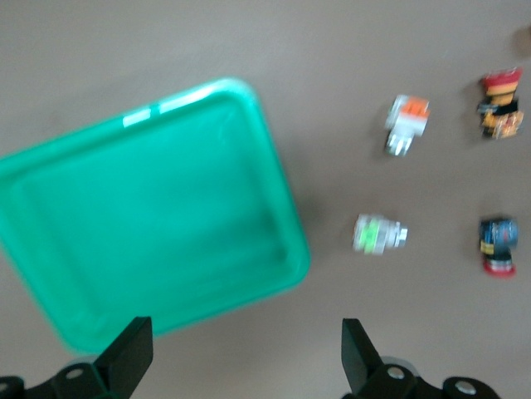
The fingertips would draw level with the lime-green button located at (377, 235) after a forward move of 257 mm.
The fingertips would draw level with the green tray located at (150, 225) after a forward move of 247 mm.
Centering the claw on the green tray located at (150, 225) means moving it 140 mm left and 12 mm up.
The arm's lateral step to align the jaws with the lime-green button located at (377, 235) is 154 mm right.
